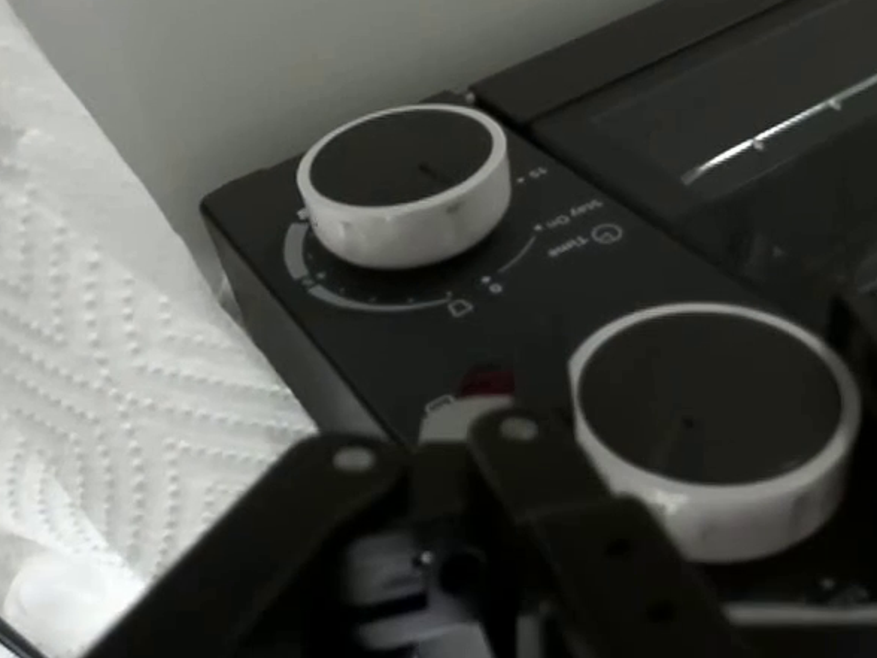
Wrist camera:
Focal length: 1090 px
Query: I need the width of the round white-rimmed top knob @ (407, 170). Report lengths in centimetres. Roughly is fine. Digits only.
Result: 4
